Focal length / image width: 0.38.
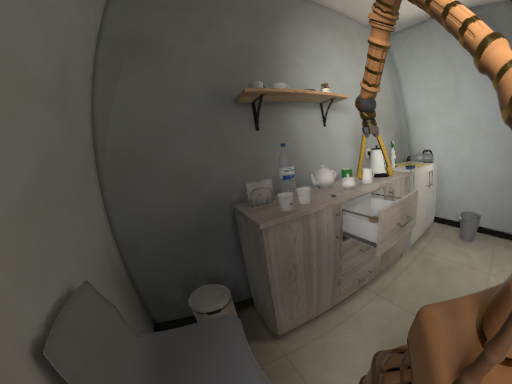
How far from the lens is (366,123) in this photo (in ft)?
2.264

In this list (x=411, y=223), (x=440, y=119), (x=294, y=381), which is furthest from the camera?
(x=440, y=119)

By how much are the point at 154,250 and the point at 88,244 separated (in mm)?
440

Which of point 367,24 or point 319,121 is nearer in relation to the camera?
point 319,121

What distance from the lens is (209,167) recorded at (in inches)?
42.53

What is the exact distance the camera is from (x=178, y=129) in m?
0.986

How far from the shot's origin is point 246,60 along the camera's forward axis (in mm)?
1073

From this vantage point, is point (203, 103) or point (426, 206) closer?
point (203, 103)

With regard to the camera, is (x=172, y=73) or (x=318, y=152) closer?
(x=172, y=73)

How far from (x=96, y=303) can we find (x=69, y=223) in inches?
12.68

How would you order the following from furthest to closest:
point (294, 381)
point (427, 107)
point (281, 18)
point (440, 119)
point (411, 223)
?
point (427, 107) > point (440, 119) > point (281, 18) > point (411, 223) > point (294, 381)

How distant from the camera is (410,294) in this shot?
0.951 meters

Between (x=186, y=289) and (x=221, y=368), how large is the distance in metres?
0.750

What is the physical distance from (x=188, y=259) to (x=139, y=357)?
0.691 m

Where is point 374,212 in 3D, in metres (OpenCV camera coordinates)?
(0.827, 0.143, 1.178)

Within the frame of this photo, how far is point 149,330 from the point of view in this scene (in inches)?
35.25

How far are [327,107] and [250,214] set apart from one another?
1059 millimetres

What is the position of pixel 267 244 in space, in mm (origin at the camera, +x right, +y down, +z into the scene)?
(48, 221, 797)

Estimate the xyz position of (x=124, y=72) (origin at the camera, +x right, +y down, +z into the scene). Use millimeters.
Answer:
(-774, -703, 804)

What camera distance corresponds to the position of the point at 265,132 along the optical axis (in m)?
1.183

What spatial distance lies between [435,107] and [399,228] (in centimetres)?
195.8

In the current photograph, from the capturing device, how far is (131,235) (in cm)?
94.4

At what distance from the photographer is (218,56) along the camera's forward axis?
1003mm
